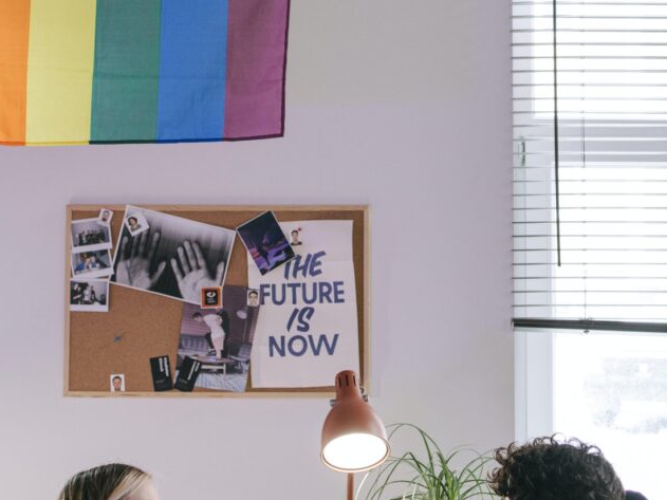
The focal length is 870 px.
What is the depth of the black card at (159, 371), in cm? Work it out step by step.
Edges: (158, 355), (164, 391)
Physical size ≈ 10.7 cm
Size in pixels = sqrt((164 - 158)^2 + (391 - 355)^2) = 36 px
Distance = focal length * physical size / size in pixels = 870 * 10.7 / 36 = 258.6 cm
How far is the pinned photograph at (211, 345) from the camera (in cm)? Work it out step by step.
Edges: (226, 285), (226, 392)
Physical size ≈ 31.1 cm
Size in pixels = 392 - 285 = 107 px
Distance = focal length * physical size / size in pixels = 870 * 31.1 / 107 = 252.9 cm
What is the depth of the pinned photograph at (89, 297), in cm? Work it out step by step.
Edges: (68, 295), (108, 295)
Physical size ≈ 11.8 cm
Size in pixels = 108 - 68 = 40 px
Distance = focal length * physical size / size in pixels = 870 * 11.8 / 40 = 256.6 cm
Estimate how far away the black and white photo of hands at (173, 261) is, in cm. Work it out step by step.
Edges: (117, 241), (227, 270)
Physical size ≈ 33.4 cm
Size in pixels = sqrt((227 - 117)^2 + (270 - 241)^2) = 114 px
Distance = focal length * physical size / size in pixels = 870 * 33.4 / 114 = 254.9 cm
